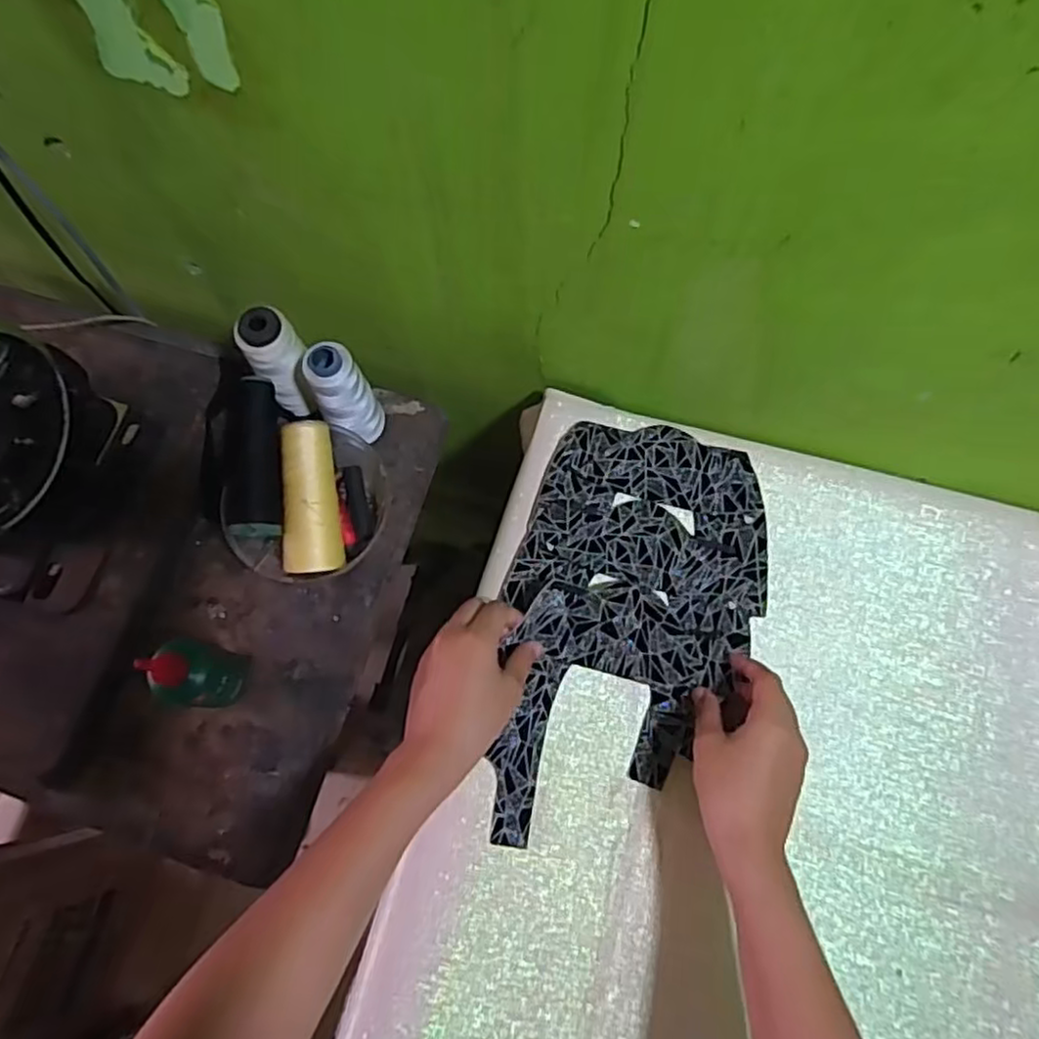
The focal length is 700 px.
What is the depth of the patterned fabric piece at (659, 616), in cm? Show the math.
Opposite edges: (552, 452), (526, 845)
Real size ~ 28.9 cm
Size in pixels = sqrt((552 - 526)**2 + (845 - 452)**2) = 394 px
Depth = focal length * real size / size in pixels = 700 * 28.9 / 394 = 51.3 cm
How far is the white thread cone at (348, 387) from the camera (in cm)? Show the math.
Opposite edges: (313, 345), (372, 445)
Real size ~ 8.8 cm
Size in pixels = sqrt((372 - 313)**2 + (445 - 345)**2) = 116 px
Depth = focal length * real size / size in pixels = 700 * 8.8 / 116 = 53.1 cm
